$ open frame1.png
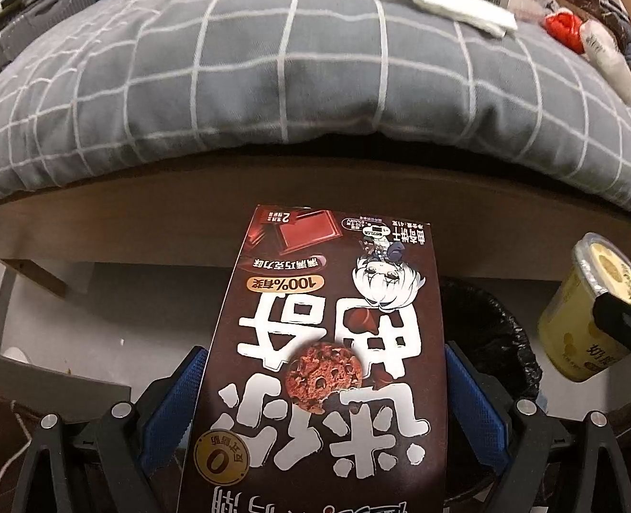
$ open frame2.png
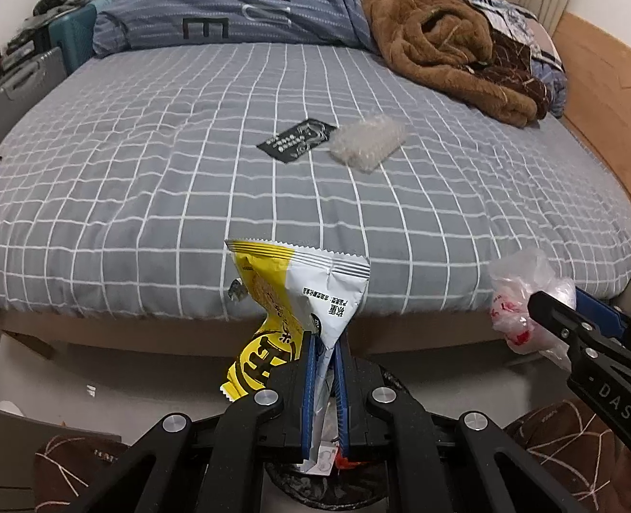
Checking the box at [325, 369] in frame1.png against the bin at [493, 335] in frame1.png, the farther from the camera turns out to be the bin.
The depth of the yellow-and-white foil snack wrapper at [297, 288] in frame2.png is 12.7 cm.
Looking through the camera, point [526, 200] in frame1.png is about 20.4 cm away.
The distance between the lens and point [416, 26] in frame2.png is 65.4 cm.
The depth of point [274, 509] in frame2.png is 50.4 cm.
